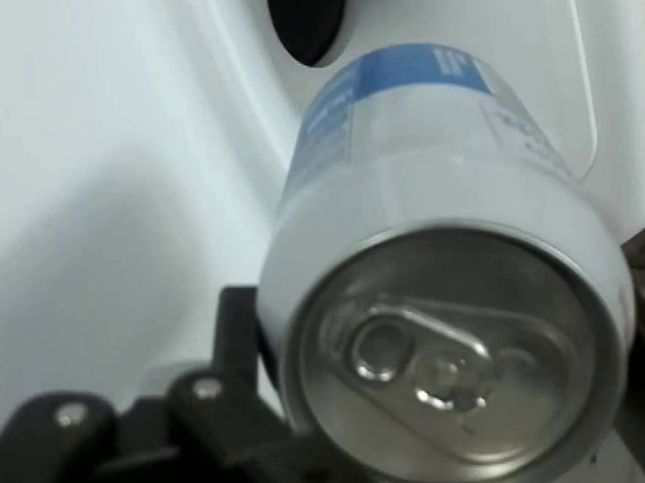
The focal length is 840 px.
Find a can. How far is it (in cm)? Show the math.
Pixel: (445, 300)
Edges: (278, 389), (579, 187)
Size in the image = √((579 - 278)² + (389 - 187)²) = 362 px
True size ≈ 6.4 cm
Depth = focal length · true size / size in the image = 840 · 6.4 / 362 = 14.9 cm
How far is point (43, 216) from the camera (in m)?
0.26
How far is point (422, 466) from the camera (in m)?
0.15
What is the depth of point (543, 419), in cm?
14.4
